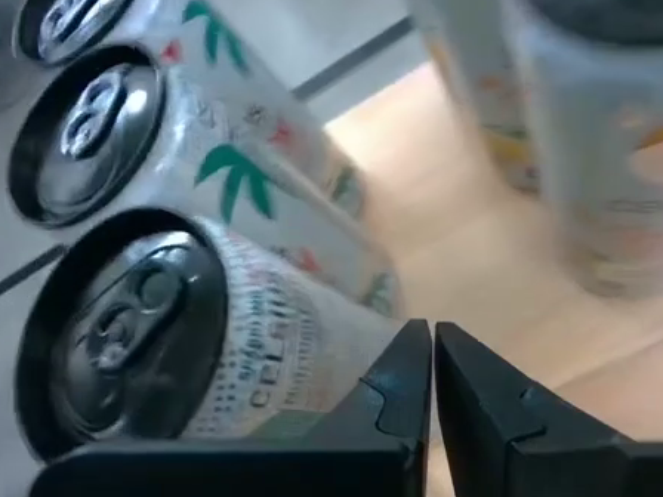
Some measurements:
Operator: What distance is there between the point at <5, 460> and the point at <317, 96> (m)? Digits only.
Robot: 1.68
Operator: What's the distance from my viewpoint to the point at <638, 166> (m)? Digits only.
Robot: 0.09
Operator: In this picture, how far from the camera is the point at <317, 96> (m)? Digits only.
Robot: 1.69
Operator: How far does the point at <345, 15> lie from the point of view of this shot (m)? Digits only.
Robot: 1.76
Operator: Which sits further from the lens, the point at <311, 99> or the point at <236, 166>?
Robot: point at <311, 99>
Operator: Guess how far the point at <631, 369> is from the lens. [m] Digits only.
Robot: 0.30
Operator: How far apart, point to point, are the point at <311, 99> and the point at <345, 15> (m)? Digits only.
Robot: 0.36
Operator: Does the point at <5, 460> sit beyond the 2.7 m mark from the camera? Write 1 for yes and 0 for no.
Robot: 0
